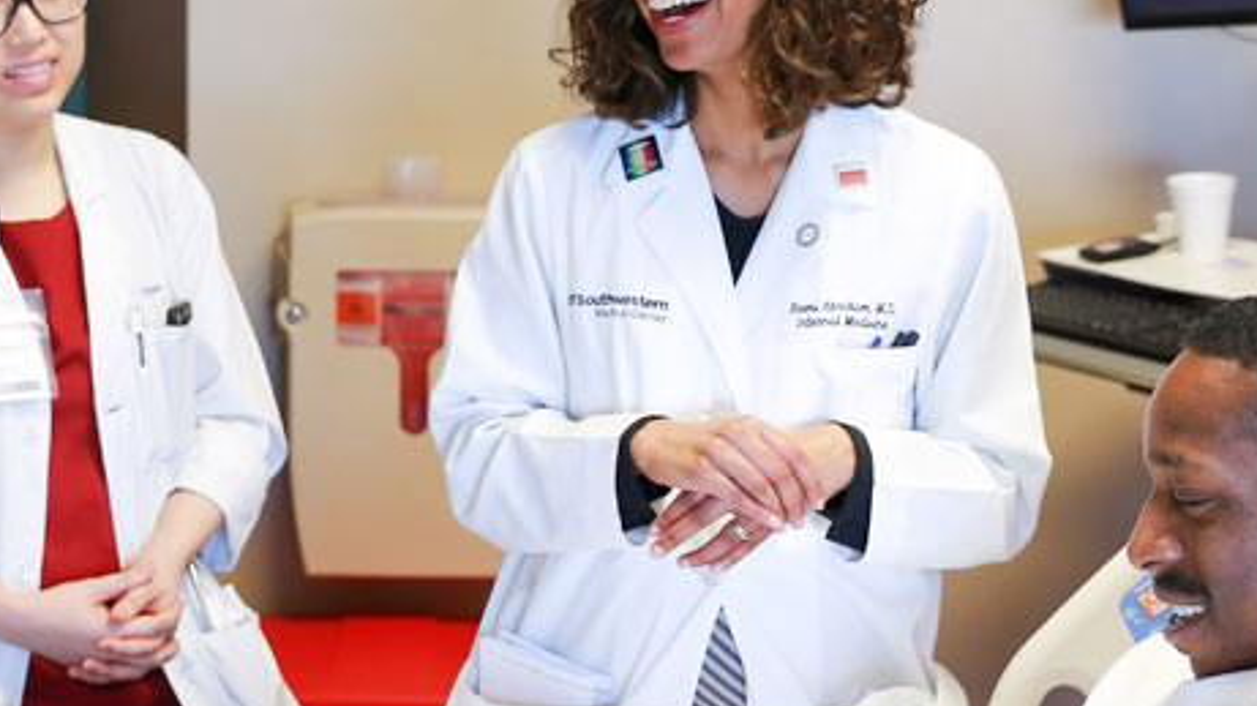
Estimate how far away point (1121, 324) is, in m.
2.63
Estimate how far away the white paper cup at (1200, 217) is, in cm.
276.2
